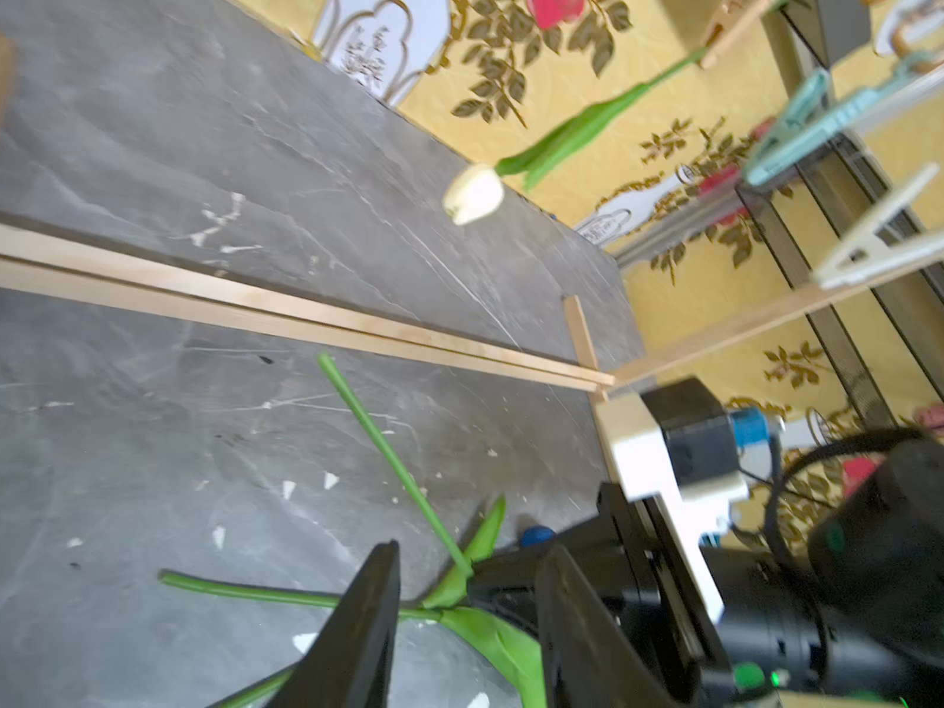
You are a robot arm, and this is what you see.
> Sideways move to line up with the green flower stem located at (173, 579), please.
14.9 centimetres left
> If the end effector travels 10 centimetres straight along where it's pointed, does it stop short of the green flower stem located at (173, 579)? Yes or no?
No
